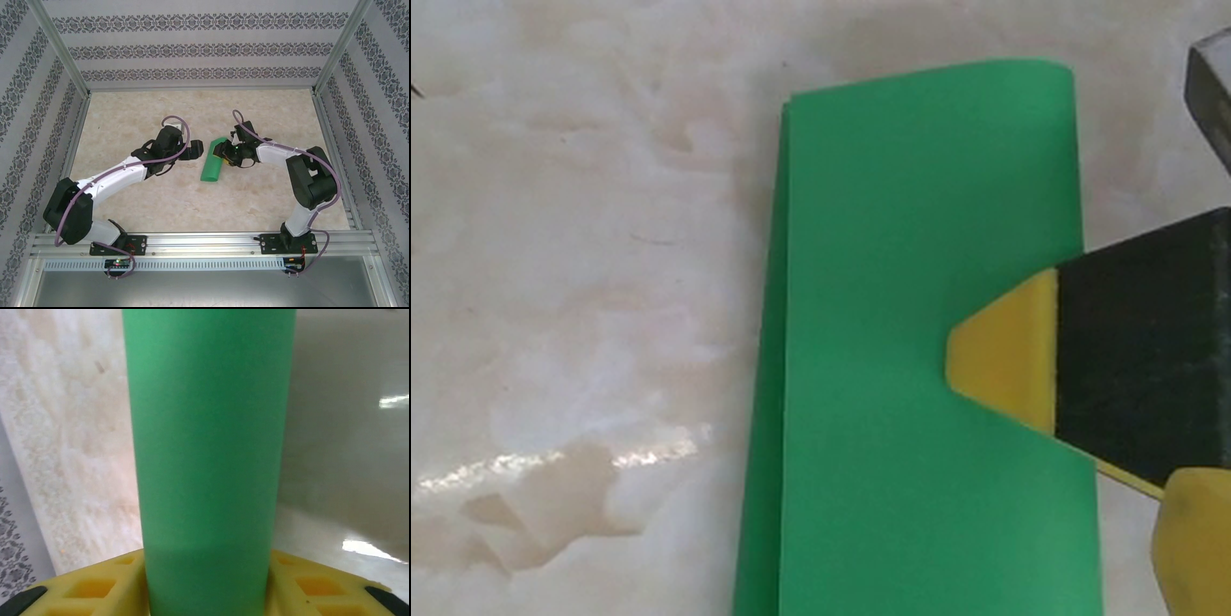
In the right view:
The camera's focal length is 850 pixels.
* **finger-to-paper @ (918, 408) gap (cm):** 13.6
